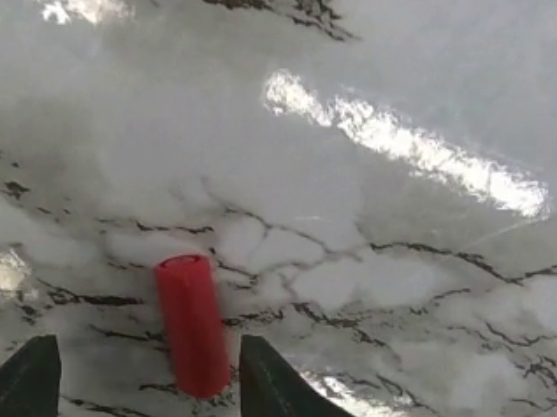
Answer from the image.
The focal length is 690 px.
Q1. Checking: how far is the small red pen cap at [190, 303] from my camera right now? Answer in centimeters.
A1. 15.4 centimeters

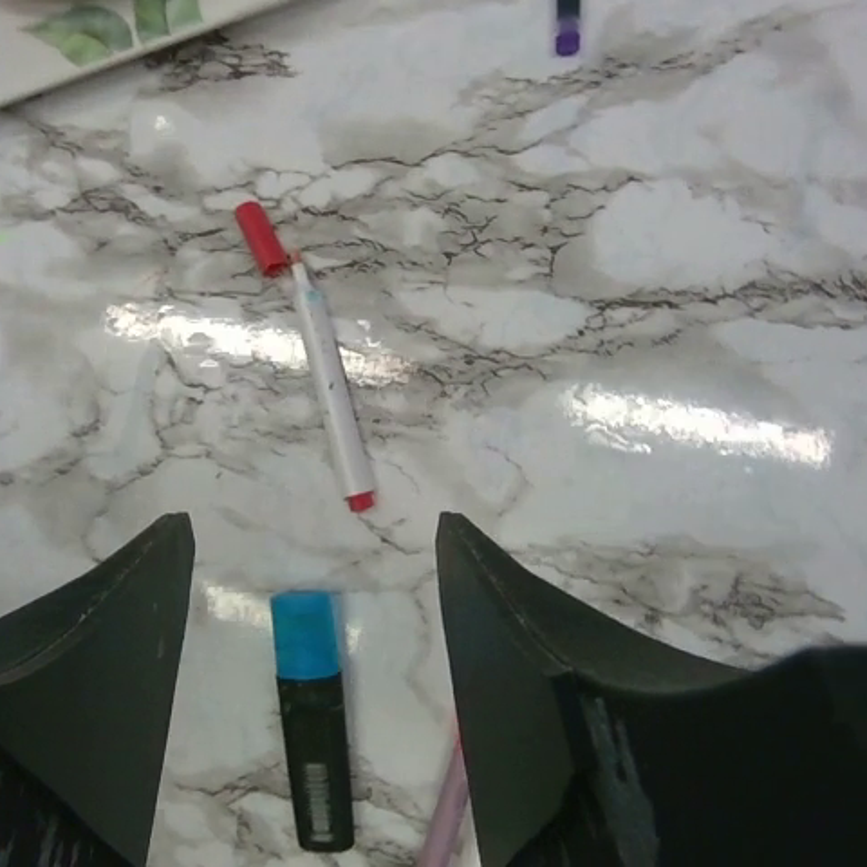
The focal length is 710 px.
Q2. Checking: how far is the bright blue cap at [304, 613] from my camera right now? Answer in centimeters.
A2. 28.5 centimeters

